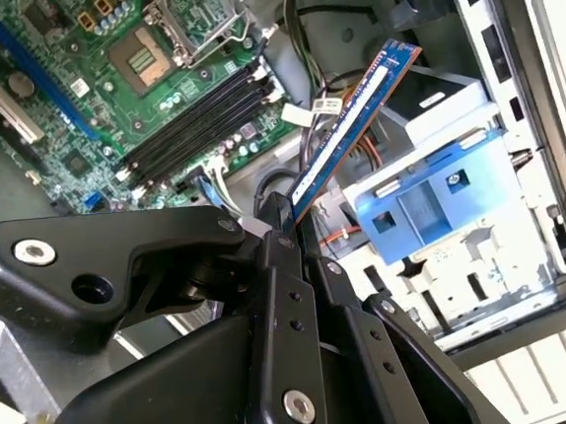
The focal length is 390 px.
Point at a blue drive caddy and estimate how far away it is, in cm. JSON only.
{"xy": [426, 207], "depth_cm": 21.8}
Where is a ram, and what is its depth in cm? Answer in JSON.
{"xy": [357, 112], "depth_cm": 13.6}
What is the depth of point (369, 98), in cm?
13.3
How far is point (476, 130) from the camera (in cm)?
20.3
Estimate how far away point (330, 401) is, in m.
0.08
